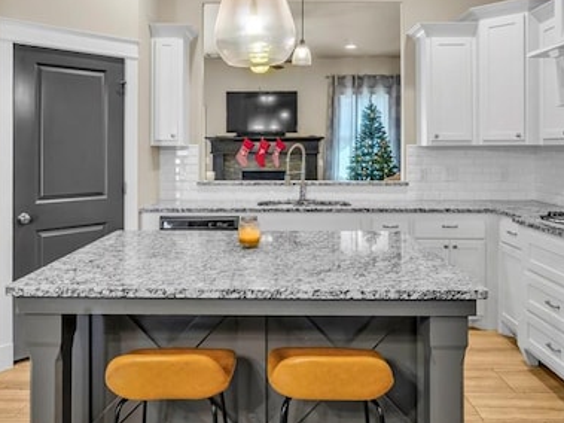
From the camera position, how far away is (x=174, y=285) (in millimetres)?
1827

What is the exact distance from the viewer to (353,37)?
6114mm

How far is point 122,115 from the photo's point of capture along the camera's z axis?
4076mm

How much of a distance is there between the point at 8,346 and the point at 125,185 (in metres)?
1.27

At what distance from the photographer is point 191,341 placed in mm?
2228

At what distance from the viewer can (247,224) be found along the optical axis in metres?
2.48

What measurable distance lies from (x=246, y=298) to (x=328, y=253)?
623mm

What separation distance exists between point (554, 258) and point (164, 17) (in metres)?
3.50

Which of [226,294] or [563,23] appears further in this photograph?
[563,23]

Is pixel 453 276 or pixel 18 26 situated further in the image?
pixel 18 26

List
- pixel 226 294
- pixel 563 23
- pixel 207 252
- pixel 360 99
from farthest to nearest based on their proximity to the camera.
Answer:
pixel 360 99
pixel 563 23
pixel 207 252
pixel 226 294

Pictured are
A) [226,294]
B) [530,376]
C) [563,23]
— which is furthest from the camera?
[530,376]

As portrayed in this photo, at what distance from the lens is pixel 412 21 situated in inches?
187

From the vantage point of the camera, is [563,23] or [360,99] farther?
[360,99]

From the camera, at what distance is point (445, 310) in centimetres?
182

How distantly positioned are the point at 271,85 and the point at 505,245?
4449 mm

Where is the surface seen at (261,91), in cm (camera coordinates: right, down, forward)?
(-27, -158, 747)

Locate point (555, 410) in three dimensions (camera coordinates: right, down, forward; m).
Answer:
(1.38, 0.99, 3.03)

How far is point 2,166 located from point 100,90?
84 centimetres

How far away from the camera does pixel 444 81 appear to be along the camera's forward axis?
443cm

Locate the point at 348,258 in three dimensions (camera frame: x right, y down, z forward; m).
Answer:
(0.26, 0.18, 2.26)

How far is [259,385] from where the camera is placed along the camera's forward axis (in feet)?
7.29

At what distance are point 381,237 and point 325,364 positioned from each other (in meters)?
1.10
